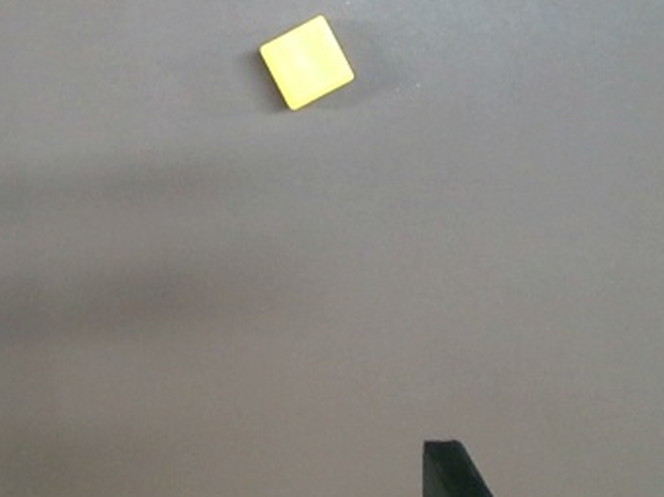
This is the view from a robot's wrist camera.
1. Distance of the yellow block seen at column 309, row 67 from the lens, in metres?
0.536 m
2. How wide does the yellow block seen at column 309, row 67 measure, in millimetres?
49 mm
